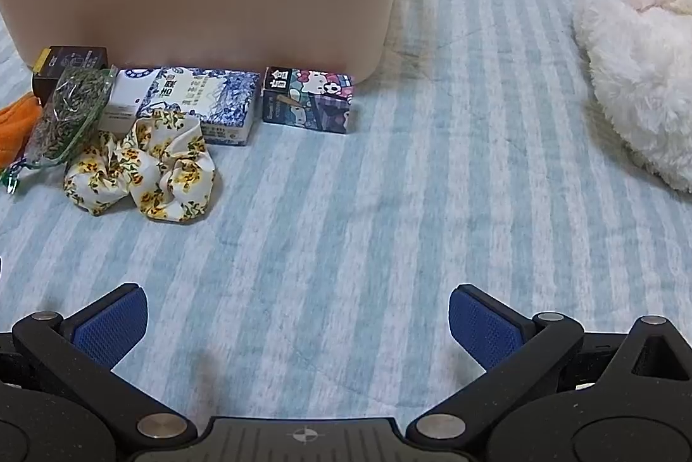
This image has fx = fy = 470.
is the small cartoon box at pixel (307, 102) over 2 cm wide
Yes
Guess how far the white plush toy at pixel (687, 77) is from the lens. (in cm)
Maybe 21.6 cm.
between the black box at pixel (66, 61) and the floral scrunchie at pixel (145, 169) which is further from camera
The black box, I'd say.
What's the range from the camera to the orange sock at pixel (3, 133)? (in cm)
About 24.0 cm.
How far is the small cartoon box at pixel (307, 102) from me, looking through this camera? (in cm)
About 26.8 cm.
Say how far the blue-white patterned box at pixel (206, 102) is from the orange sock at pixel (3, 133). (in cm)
Estimated: 12.7 cm.
